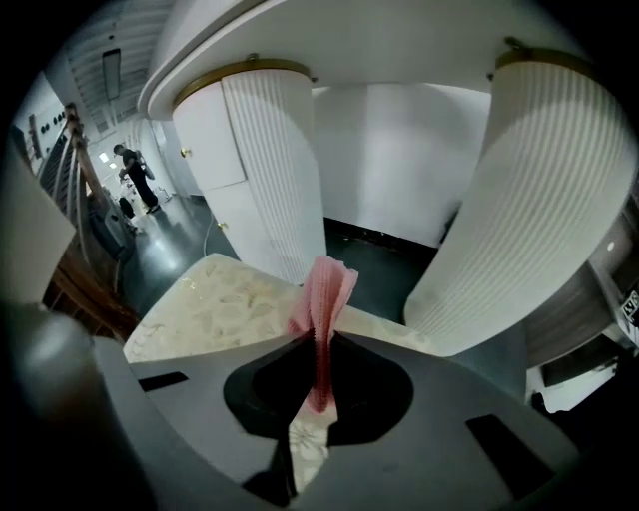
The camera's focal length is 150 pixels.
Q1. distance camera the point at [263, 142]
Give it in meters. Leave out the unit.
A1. 0.262

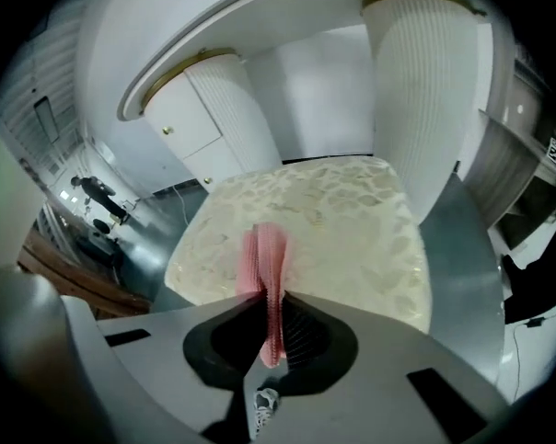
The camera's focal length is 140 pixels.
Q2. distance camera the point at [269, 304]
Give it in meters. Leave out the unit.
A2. 0.096

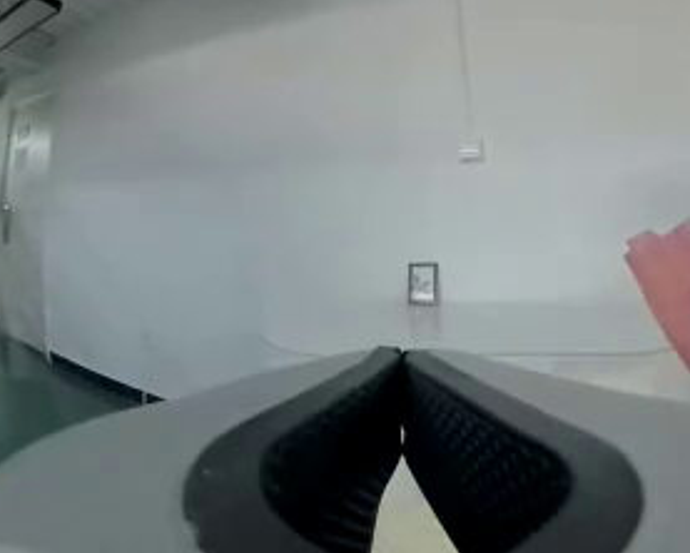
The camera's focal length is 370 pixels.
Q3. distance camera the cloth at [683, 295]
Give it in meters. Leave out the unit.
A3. 0.216

